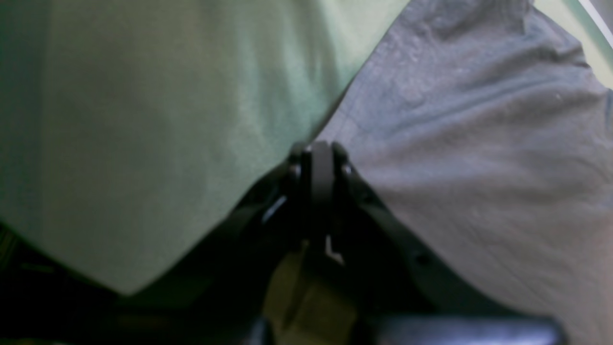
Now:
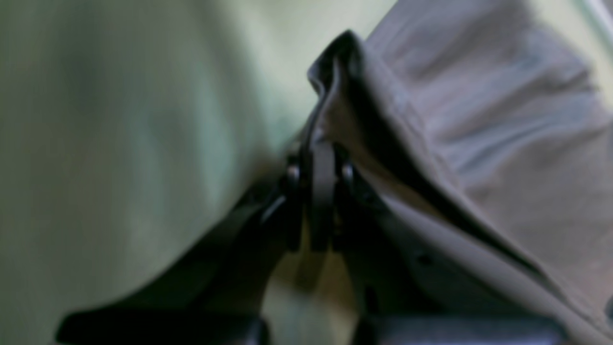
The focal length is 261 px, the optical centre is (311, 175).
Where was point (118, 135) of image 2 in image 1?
[235, 43]
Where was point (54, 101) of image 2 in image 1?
[196, 14]
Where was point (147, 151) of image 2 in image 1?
[253, 56]
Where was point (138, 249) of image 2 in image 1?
[244, 121]
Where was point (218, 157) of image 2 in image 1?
[299, 69]
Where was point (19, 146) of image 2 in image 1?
[173, 39]
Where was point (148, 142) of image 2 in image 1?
[254, 51]
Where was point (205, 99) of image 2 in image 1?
[292, 29]
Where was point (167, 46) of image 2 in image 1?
out of view
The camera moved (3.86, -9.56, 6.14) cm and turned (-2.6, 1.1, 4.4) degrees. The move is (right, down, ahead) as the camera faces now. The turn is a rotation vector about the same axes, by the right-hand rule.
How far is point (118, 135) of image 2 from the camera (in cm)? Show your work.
Match in image 1: (235, 43)
Lens distortion: small
Without the rotation = (235, 43) rotated by (2.6, -1.1, -4.4) degrees = (217, 34)
Shift in y = 34 - 135 = -101 px
Pixels from centre = 34 - 175 = -141 px
Depth = (focal length * move down - pixels from centre * move ahead) / shift = (261 * (-9.56) - (-141) * 6.14) / (-101) = (-2495.16 - (-865.74)) / (-101) = -1629.42 / (-101) = 16.1 cm
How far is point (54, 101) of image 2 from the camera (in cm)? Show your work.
Match in image 1: (196, 14)
Lens distortion: small
Without the rotation = (196, 14) rotated by (2.6, -1.1, -4.4) degrees = (173, 6)
Shift in x = 173 - 54 = 119 px
Pixels from centre = 173 - 311 = -138 px
Depth = (focal length * move right - pixels from centre * move ahead) / shift = (261 * 3.86 - (-138) * 6.14) / 119 = (1007.46 - (-847.32)) / 119 = 1854.78 / 119 = 15.6 cm
